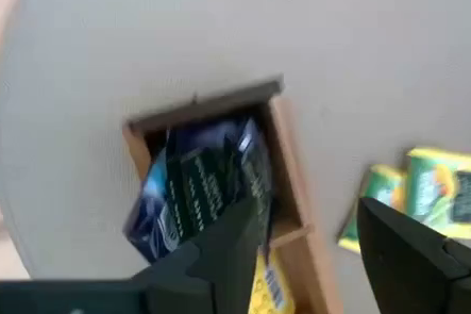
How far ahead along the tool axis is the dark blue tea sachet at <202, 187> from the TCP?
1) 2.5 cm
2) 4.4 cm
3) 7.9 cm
2

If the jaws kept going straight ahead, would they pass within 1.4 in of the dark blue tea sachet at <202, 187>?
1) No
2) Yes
1

